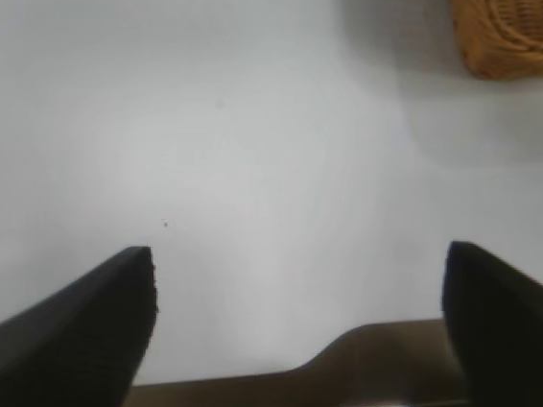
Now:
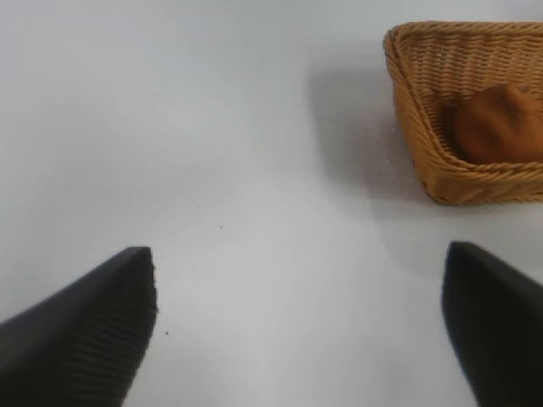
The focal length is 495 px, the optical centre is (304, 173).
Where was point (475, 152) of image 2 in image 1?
[529, 11]
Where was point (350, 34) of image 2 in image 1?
out of view
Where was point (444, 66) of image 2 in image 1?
out of view
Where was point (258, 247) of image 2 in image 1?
[267, 127]
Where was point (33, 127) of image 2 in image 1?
out of view
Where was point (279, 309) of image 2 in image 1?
[290, 199]
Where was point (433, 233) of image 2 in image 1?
[467, 114]
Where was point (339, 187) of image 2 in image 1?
[362, 54]
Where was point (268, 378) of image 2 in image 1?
[278, 271]
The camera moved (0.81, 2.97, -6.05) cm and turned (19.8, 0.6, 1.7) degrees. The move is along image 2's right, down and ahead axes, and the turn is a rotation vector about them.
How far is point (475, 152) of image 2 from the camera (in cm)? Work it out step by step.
Match in image 1: (529, 11)
Lens distortion: small
With the camera's turn undone = (529, 11) rotated by (-19.8, -0.6, -1.7) degrees = (509, 182)
Shift in x = 509 - 475 = 34 px
Pixels from centre = 509 - 304 = 205 px
Depth = (focal length * move right - pixels from centre * move ahead) / shift = (495 * 0.81 - 205 * (-6.05)) / 34 = (400.95 - (-1240.25)) / 34 = 1641.2 / 34 = 48.3 cm
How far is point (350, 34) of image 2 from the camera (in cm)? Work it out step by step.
Match in image 1: out of view, so can't triangulate
Depth by eye ≈ 60.1 cm
